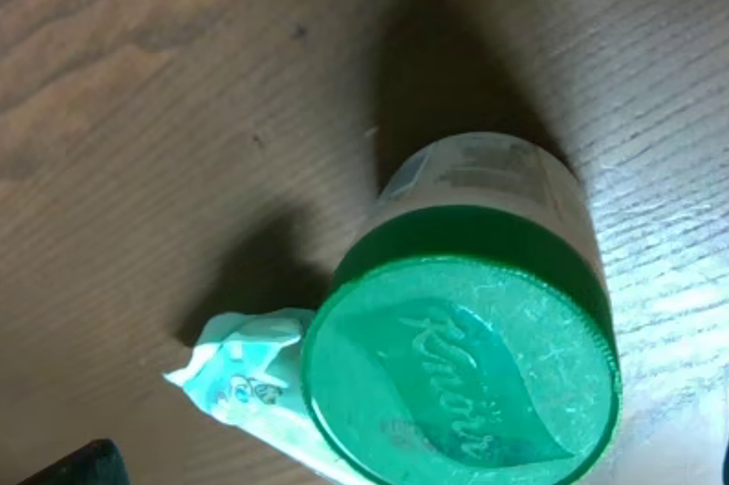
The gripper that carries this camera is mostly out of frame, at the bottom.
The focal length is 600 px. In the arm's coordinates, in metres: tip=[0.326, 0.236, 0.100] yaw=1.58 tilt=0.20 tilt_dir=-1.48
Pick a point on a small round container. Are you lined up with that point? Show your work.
Small round container: at (464, 376)
Going straight down, the gripper lands at: (436, 390)
Error right in the picture ~ 0.006 m
Error up in the picture ~ 0.004 m
Picture right, in the arm's axes = (cos(yaw), sin(yaw)) = (cos(1.58), sin(1.58)) = (-0.009, 1.000)
Picture up, in the arm's axes = (-sin(yaw), cos(yaw)) = (-1.000, -0.009)
Move = error right * picture right + error up * picture up = 0.006 * (-0.009, 1.000) + 0.004 * (-1.000, -0.009) = (-0.004, 0.006) m
New position = tip + move = (0.326, 0.236) + (-0.004, 0.006) = (0.322, 0.242) m
Distance to move = sqrt((-0.004)**2 + 0.006**2) = 0.007 m
Lined up (within 0.02 m)? 0.007 < 0.02, so yes
